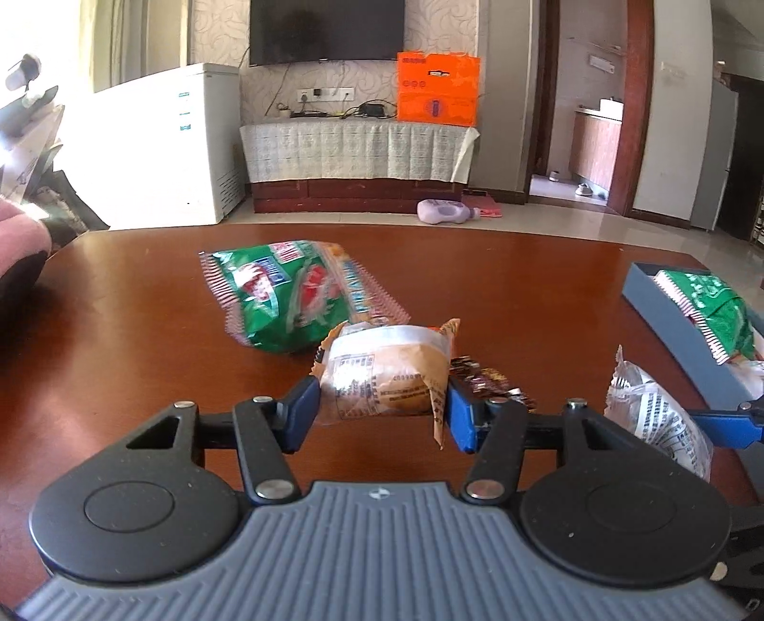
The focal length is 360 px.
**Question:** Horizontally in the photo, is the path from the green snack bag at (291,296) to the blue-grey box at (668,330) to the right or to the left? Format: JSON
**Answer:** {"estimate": "right"}

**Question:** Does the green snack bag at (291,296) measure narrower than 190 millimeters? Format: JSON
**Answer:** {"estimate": true}

